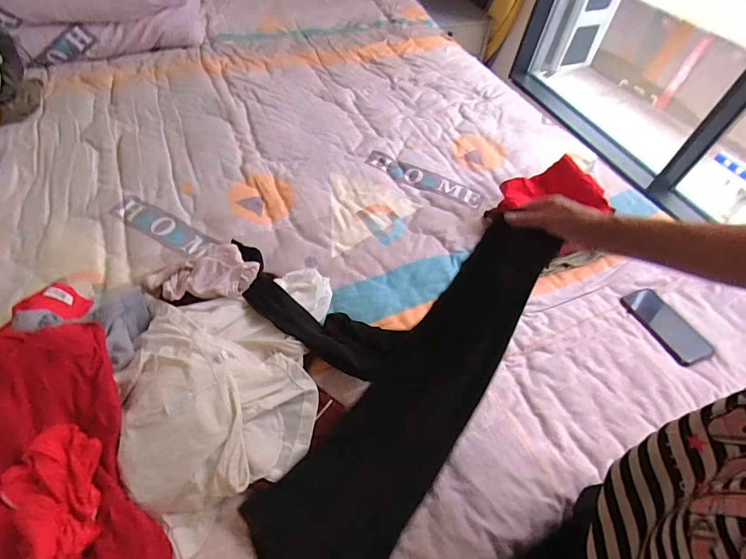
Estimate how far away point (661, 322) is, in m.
0.75
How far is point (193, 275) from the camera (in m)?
0.67
